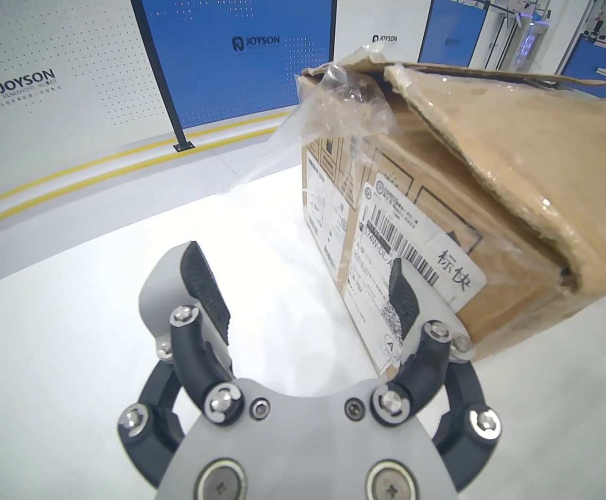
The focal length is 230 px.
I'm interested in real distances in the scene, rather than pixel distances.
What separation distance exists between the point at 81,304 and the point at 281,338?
0.214 meters

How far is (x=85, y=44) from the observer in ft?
3.612

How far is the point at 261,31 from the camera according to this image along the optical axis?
5.216 ft

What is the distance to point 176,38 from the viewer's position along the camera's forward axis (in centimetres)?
134.3

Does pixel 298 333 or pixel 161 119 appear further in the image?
pixel 161 119

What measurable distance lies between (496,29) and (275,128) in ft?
13.174

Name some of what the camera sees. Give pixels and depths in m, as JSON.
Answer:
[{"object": "cardboard box", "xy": [449, 212], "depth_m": 0.081}, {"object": "white shipping label", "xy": [411, 250], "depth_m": 0.108}]

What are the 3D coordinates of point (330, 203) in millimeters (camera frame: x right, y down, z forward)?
(20, -40, 195)

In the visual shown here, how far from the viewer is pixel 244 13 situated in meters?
1.458

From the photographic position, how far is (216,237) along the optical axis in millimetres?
287

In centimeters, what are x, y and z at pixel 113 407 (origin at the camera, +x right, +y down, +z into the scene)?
(-15.3, 12.3, 16.5)

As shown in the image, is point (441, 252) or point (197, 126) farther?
point (197, 126)

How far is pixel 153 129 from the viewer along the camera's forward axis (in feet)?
5.258

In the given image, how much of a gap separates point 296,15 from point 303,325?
238.1 centimetres

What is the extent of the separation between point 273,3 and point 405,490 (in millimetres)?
2364

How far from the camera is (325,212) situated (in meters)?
0.215

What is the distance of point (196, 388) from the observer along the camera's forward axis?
6.4 cm

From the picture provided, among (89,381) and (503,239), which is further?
(89,381)
